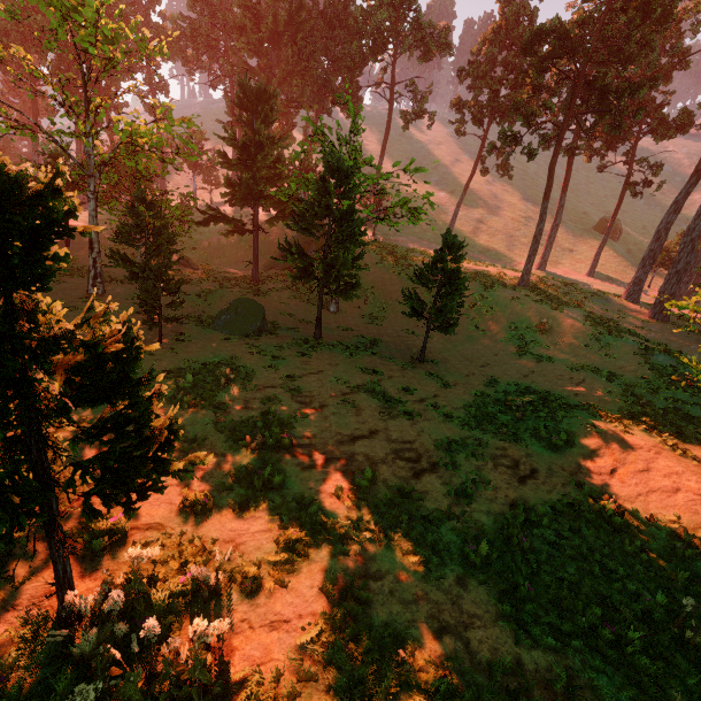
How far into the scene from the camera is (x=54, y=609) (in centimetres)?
548

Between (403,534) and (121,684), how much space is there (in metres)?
5.02

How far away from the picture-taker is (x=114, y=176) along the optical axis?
20167mm

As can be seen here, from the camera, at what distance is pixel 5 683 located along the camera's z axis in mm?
4514

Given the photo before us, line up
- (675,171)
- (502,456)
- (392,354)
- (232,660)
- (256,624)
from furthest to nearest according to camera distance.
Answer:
(675,171), (392,354), (502,456), (256,624), (232,660)

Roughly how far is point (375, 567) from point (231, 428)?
227 inches

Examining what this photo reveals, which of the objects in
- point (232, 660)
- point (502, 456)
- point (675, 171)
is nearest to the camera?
point (232, 660)

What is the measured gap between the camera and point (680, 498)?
9.41m

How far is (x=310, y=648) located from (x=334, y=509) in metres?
2.87

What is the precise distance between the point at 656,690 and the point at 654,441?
8080 mm

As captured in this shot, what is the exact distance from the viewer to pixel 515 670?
216 inches

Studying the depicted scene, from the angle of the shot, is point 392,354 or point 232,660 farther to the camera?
point 392,354

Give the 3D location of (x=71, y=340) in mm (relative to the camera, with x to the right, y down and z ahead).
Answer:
(-2831, -100, 3734)

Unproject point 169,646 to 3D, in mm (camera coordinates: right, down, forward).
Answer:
(-2164, 3536, 4383)

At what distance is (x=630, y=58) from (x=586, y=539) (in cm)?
2791

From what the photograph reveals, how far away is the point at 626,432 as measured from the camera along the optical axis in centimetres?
1199

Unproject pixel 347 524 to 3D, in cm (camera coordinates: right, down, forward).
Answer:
(-6, 366, 772)

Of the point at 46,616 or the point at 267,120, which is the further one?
the point at 267,120

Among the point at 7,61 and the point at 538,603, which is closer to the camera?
the point at 538,603

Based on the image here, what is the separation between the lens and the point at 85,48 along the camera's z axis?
14934 mm

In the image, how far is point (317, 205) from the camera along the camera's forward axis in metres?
16.6

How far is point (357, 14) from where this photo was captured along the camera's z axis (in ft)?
118

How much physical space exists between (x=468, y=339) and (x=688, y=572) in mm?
16272
